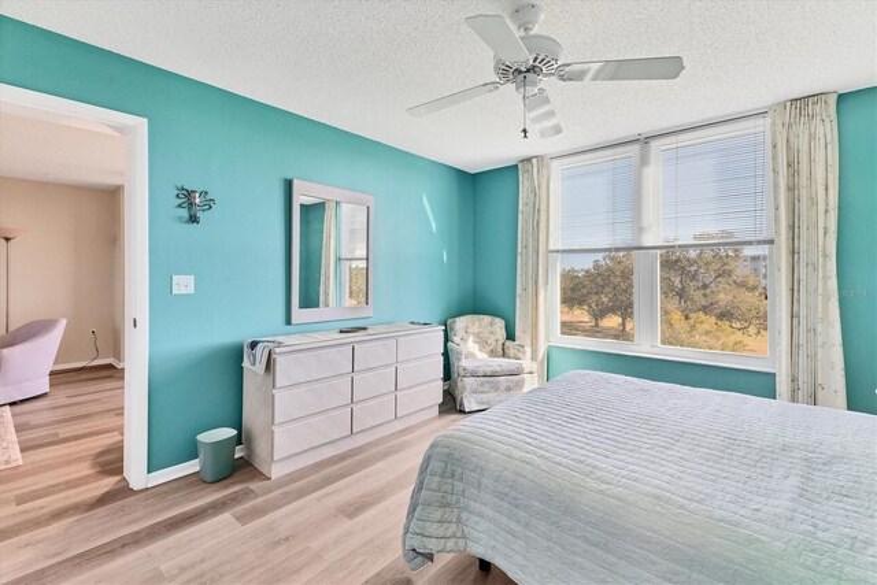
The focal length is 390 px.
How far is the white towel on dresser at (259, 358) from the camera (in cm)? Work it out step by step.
Edges: (243, 344), (280, 344)
True size ≈ 25.0 cm
Apparent size = 280 - 243 = 37 px
Depth = focal length × true size / apparent size = 390 × 25.0 / 37 = 263.5 cm
